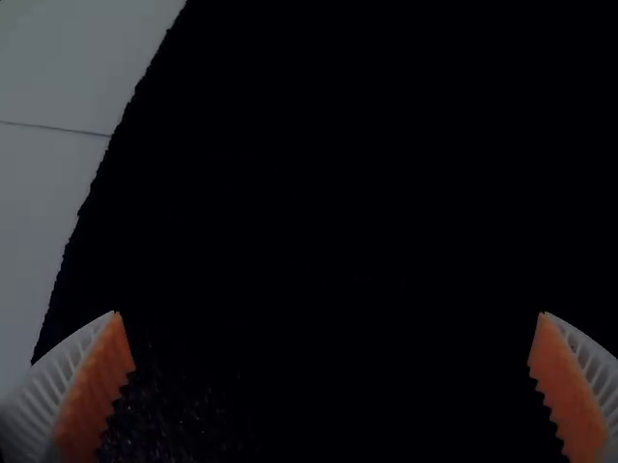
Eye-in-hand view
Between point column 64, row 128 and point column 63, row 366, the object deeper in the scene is point column 64, row 128.
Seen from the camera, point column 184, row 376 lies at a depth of 8.3in.
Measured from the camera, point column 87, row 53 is 11.6in away.
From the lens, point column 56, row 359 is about 4.0in away.
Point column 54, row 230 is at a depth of 10.0in.
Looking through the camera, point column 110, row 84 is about 11.3in away.
